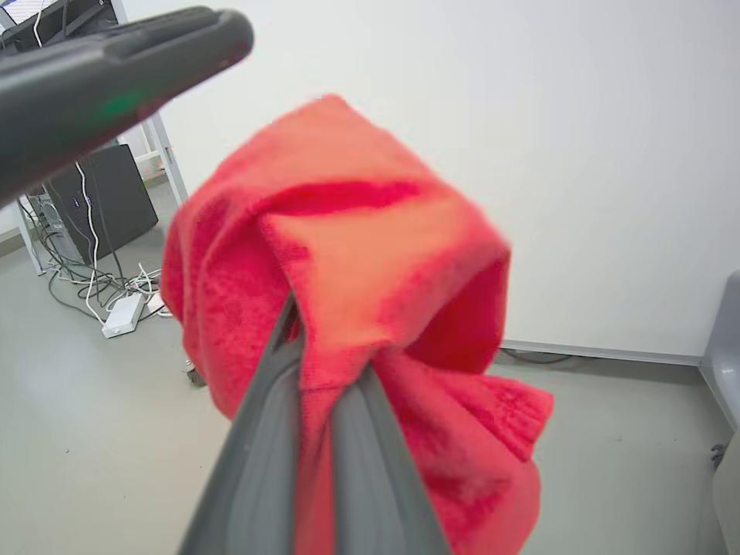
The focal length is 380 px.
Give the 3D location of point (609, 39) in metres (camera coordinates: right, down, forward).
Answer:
(0.294, -0.294, 0.489)

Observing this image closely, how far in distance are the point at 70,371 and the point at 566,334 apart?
3.995 feet

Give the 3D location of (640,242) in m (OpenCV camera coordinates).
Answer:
(0.397, -0.052, 0.600)

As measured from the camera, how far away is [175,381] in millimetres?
872

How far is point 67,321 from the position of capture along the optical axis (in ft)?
3.930

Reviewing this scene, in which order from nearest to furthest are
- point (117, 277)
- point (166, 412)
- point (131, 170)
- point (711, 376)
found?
1. point (711, 376)
2. point (166, 412)
3. point (117, 277)
4. point (131, 170)

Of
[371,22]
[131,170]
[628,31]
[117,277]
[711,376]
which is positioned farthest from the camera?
[131,170]

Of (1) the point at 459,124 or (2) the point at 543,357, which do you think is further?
(2) the point at 543,357

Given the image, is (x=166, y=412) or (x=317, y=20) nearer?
(x=317, y=20)

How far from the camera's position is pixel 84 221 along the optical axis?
150.3 cm

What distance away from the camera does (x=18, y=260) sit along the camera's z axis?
1856mm

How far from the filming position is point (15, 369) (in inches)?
39.17

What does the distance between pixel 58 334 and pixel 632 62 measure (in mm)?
1571

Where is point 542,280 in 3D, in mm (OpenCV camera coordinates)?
(286, 6, 674)

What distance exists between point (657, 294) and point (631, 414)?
0.209 meters

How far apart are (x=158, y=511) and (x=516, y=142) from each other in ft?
2.701

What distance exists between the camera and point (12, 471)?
682 millimetres

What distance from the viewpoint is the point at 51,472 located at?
0.673 meters

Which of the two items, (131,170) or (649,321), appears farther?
(131,170)

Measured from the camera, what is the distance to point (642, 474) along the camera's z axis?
23.04 inches

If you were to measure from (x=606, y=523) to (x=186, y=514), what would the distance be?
0.621 m

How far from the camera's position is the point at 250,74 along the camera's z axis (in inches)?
24.93

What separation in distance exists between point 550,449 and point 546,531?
0.134m
